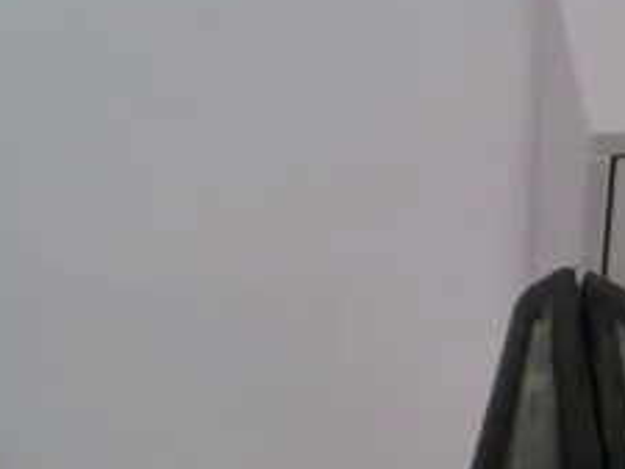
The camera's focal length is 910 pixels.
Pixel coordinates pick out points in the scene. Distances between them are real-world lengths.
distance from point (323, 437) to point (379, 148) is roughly 0.267 metres
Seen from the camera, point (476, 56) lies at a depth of 0.550 metres.
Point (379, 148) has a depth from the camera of 0.590 metres.
